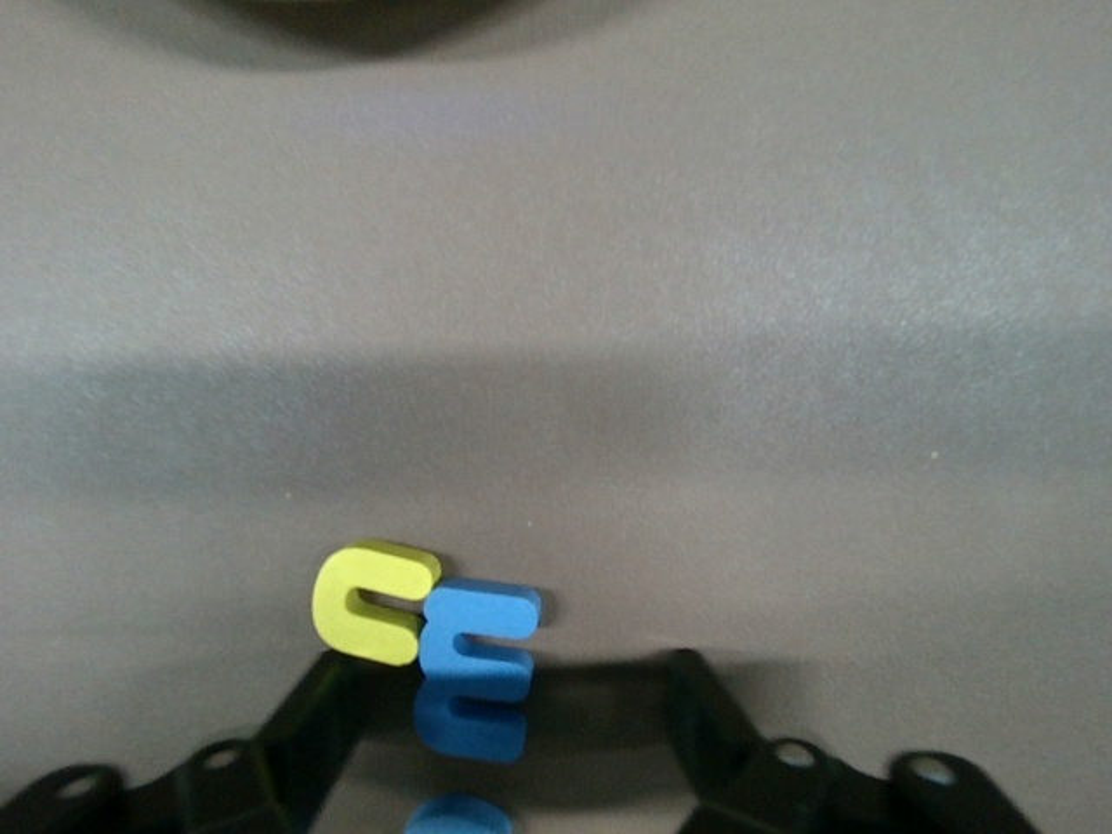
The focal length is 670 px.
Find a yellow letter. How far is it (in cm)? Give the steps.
Pixel: (370, 602)
Endpoints: (353, 656), (390, 542)
Size in the image = √((390 − 353)² + (656 − 542)²) = 120 px
Physical size ≈ 2.6 cm
Distance = focal length × physical size ÷ size in the image = 670 × 2.6 ÷ 120 = 14.5 cm
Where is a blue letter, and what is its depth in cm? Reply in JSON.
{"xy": [475, 668], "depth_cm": 14.5}
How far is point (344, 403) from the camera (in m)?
0.147
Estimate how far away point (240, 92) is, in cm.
14.2
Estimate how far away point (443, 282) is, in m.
0.144
